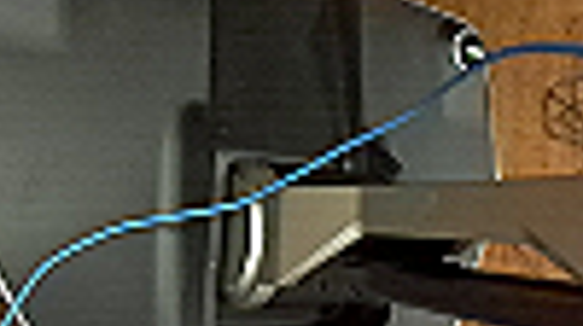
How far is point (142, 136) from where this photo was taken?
0.457 m

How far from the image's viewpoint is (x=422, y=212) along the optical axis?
0.300 m

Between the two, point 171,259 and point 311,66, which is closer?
point 171,259

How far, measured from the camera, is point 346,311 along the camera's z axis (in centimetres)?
56.8

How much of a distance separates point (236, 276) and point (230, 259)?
1.5 cm

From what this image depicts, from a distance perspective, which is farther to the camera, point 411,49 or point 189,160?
point 411,49

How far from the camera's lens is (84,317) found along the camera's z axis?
40.9cm

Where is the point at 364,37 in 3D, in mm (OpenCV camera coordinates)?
(86, -148, 622)

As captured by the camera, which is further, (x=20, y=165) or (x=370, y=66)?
(x=370, y=66)

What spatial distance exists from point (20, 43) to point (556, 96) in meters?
1.257

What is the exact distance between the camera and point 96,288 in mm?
415

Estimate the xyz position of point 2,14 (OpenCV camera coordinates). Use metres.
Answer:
(-0.232, -0.120, 0.418)

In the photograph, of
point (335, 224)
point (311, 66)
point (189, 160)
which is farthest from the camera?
point (311, 66)

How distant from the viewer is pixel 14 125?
0.411 metres

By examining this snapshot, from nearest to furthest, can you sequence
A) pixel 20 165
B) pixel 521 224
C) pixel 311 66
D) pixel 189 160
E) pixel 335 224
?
pixel 521 224 < pixel 335 224 < pixel 20 165 < pixel 189 160 < pixel 311 66

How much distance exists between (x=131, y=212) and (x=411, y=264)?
23.3 cm

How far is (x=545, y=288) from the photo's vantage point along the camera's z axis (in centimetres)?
26.2

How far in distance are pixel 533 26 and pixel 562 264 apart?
120.3 cm

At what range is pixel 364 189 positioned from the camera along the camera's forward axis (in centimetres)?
34.4

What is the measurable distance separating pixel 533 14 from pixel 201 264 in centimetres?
115.1

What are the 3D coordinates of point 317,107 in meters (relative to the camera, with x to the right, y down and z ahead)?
(0.030, -0.064, 0.609)

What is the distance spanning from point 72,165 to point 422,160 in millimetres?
402

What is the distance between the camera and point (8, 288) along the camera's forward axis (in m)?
0.390
